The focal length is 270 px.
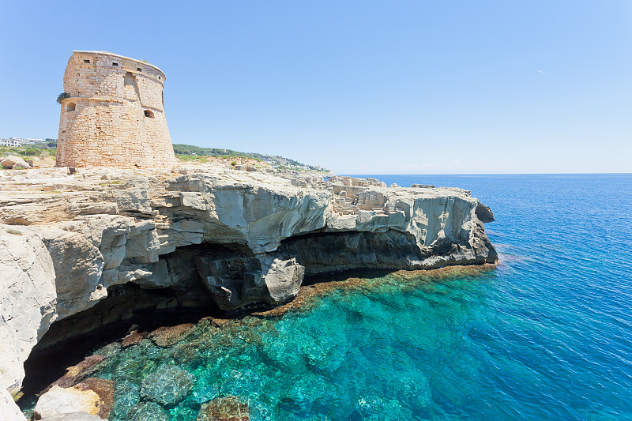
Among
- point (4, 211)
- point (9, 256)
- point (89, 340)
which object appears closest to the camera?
point (9, 256)

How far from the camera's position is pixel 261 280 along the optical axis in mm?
16656

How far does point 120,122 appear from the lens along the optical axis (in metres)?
15.8

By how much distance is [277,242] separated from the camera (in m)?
17.3

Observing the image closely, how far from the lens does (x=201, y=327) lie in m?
15.2

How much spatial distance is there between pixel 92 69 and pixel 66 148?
4.73 metres

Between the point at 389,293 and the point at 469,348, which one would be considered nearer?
the point at 469,348

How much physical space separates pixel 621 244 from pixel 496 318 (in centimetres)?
2731

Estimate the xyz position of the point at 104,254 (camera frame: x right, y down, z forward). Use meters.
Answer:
(-9.20, 1.93, 11.56)

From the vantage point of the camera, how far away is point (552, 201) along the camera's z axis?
6775 centimetres

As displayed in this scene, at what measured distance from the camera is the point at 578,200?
7038cm

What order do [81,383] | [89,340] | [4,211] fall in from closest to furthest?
[4,211] < [81,383] < [89,340]

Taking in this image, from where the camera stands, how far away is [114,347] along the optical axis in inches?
526

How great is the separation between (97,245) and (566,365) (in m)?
22.3

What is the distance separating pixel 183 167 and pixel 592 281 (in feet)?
106

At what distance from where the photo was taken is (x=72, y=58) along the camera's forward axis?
49.2 feet

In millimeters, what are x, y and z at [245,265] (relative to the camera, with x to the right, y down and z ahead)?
(-4553, 3510, 17109)

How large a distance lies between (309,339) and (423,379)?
585cm

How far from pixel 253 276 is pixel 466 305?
14.7 metres

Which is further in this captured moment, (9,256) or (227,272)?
(227,272)

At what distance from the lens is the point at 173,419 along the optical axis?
32.6 ft

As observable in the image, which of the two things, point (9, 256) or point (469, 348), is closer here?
point (9, 256)

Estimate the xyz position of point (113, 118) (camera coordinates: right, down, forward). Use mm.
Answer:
(-11874, -5370, 15570)
